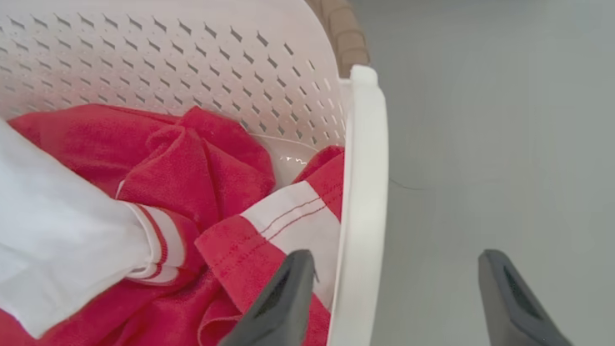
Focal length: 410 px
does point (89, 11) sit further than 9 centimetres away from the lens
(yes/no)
Yes.
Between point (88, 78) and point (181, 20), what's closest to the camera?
point (181, 20)
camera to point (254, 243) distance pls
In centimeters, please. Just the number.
17.9
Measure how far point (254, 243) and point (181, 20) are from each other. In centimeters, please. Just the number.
10.2
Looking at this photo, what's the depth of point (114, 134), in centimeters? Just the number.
24.1
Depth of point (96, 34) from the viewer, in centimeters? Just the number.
21.7
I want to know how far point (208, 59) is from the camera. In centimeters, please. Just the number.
21.3
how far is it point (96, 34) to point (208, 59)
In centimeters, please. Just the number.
5.3
